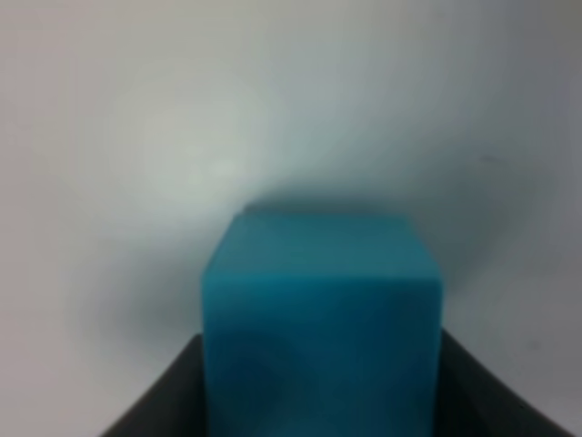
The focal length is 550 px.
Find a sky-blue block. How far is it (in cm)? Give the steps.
Position in the image: (322, 304)
Edges: (204, 325), (439, 325)
Size in the image = 439 - 204 = 235 px
Physical size ≈ 4.0 cm
Distance from the camera = focal length × physical size / size in the image = 550 × 4.0 / 235 = 9.4 cm
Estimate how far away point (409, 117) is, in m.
0.129
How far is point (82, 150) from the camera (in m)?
0.133
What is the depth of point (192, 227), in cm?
13.7
